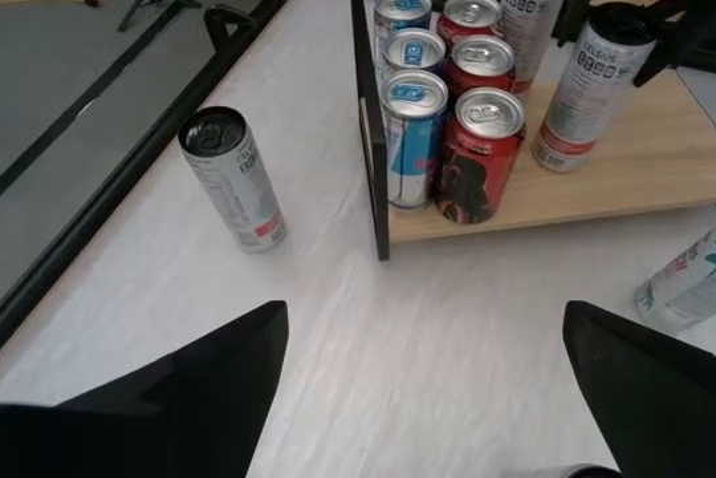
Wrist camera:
Using the usual image convention with the origin at the top-left corner, which has a smaller row index: the Coke can located at 468,24 or the canned beverage located at 215,134?
the Coke can
With x set to the canned beverage located at 215,134's center column, would img[:, x:] contain the Coke can located at 468,24's center?
yes
Which direction, left or right, must x grow across the image so that the canned beverage located at 215,134 gets a smaller x than the Coke can located at 468,24?
right
